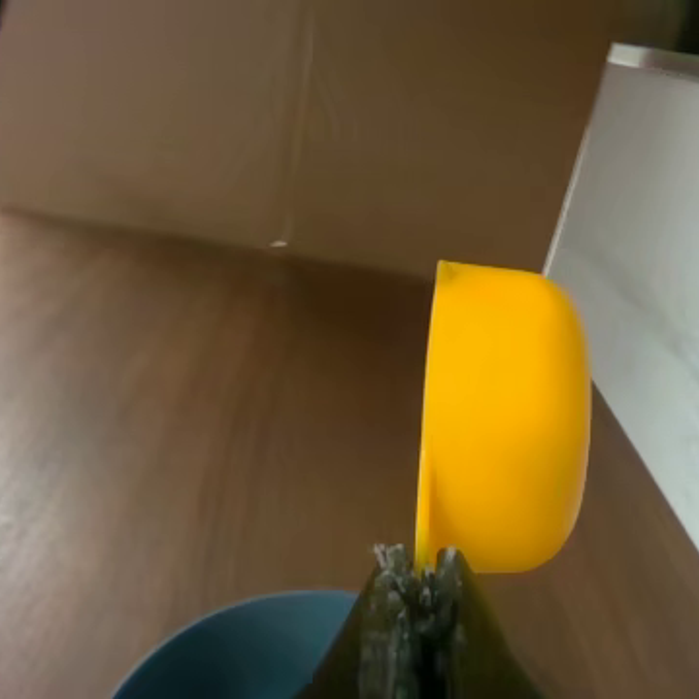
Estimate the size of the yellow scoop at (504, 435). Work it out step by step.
Real size ≈ 5.8 cm
Edge pixels: (495, 571), (516, 270)
Size in the image = sqrt((516 - 495)^2 + (571 - 270)^2) = 302 px
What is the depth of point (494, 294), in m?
0.121
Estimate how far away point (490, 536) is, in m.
0.107
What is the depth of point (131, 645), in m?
0.367
